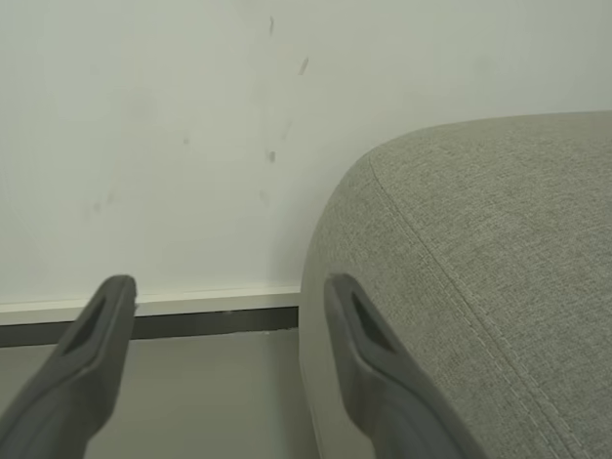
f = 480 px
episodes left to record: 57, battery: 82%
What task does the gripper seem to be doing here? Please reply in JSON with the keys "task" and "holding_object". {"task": "unclear; the open gripper is near a fabric-covered piece and a wall", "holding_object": false}
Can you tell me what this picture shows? An open two-fingered gripper is in front of a rounded, grey fabric-covered piece that looks like upholstered furniture, with a pale, marked wall behind it.
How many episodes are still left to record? There are 57 episodes left to record.
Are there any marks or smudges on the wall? Yes, the wall has several small dark marks on it.
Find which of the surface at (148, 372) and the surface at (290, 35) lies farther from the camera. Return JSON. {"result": "surface at (148, 372)"}
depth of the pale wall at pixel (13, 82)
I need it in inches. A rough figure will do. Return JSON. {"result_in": 16}
